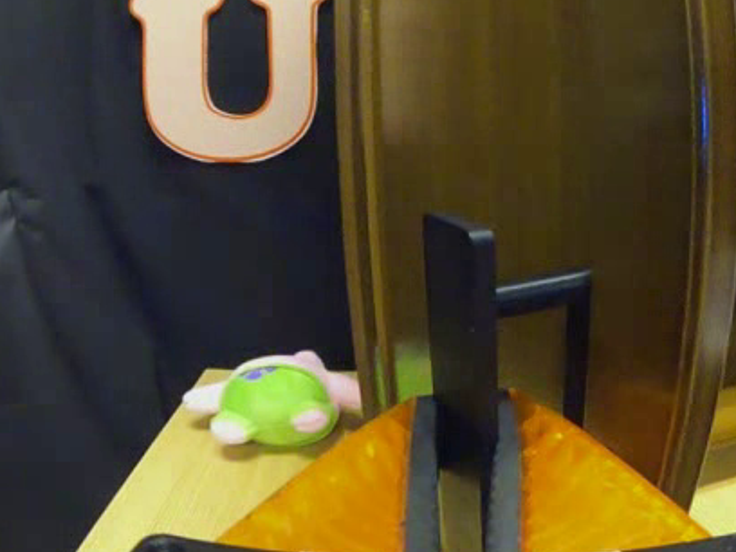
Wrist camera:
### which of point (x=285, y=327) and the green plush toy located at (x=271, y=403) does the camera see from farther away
I'd go with point (x=285, y=327).

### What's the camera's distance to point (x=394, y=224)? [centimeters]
Maybe 35.2 centimeters.

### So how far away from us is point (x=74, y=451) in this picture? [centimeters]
Approximately 86.9 centimeters.

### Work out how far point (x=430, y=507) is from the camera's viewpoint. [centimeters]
Point (x=430, y=507) sits about 10.0 centimeters away.

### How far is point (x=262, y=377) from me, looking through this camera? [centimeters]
Around 66.3 centimeters.

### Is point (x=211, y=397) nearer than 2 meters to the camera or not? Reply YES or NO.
YES

